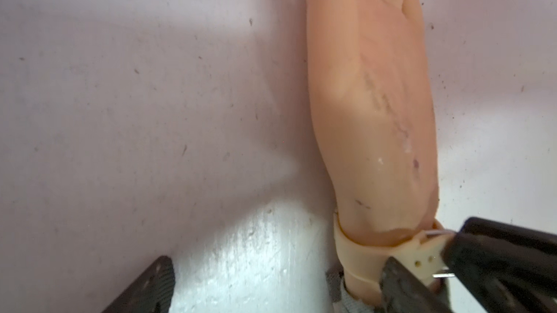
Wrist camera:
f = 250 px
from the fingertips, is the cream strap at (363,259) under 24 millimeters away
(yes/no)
no
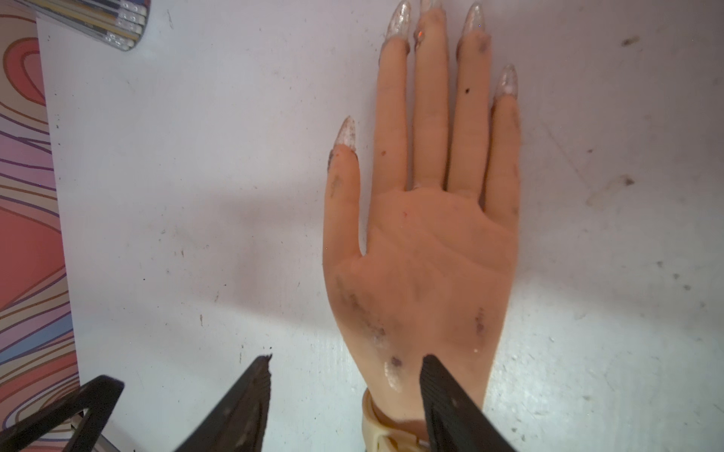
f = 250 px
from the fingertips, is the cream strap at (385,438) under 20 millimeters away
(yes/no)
no
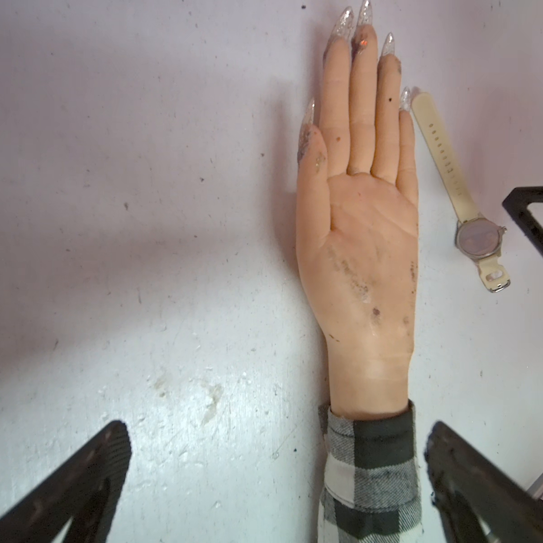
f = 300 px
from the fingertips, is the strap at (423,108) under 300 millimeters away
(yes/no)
yes
